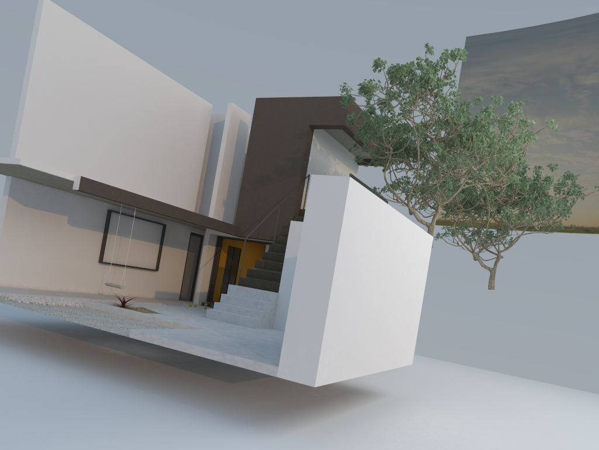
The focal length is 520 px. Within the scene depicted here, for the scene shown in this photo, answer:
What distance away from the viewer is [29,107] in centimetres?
1055

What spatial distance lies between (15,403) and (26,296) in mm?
4393

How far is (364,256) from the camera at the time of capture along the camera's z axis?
6473 mm

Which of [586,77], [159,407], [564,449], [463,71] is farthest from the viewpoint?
[463,71]

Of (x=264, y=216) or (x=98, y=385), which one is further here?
(x=264, y=216)

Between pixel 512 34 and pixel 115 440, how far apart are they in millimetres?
24316

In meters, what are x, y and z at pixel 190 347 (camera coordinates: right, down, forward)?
(-1.38, 1.54, 6.39)

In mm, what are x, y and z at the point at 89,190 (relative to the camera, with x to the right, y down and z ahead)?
(-3839, -626, 9585)

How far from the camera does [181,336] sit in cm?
700

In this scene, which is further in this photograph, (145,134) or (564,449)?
(145,134)

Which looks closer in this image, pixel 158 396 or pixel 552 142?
pixel 158 396

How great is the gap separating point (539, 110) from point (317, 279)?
65.3ft

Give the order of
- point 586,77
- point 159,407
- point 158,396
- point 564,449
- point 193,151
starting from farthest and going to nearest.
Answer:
point 586,77
point 193,151
point 564,449
point 158,396
point 159,407

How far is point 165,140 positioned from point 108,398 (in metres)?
9.13

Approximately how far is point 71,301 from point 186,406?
4.73 meters

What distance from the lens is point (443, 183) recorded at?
1188cm

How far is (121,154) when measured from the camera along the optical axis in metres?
12.7

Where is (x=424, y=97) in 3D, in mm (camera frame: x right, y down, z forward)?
(2345, -2368, 9966)

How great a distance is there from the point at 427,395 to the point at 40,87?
390 inches

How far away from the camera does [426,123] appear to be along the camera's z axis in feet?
36.4

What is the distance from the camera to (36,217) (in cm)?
1081

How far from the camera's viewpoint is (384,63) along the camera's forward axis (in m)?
10.6

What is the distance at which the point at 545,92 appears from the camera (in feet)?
72.9
